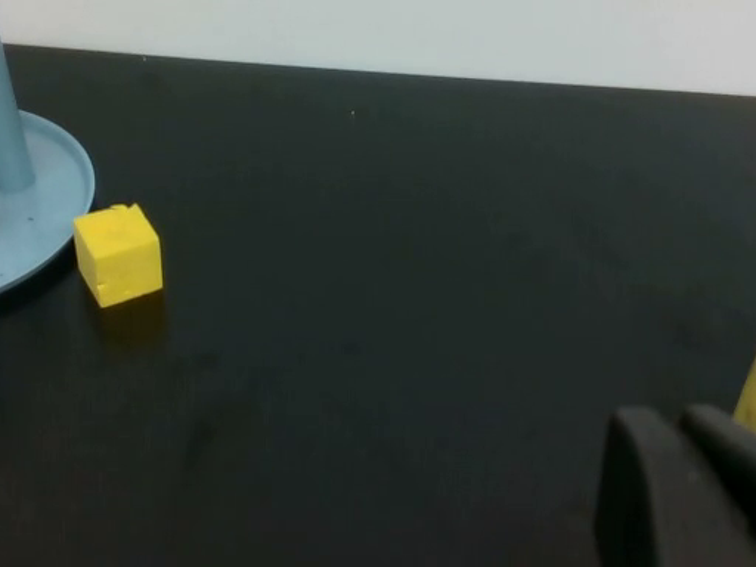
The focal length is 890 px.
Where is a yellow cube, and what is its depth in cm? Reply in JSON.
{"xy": [117, 241], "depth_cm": 44.0}
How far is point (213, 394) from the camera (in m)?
0.410
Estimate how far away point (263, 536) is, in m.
0.360
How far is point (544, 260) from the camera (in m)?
0.496
